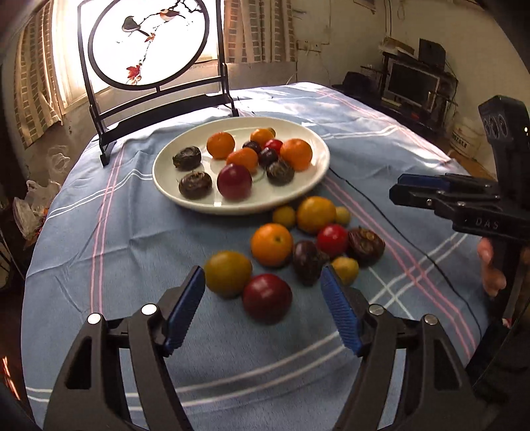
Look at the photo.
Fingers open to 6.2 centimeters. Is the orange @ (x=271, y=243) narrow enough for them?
Yes
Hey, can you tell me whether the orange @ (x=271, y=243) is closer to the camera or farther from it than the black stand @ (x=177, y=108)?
Closer
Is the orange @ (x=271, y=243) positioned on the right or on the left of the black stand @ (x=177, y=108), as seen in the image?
Right
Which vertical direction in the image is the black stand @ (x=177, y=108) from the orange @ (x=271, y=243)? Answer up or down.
Up
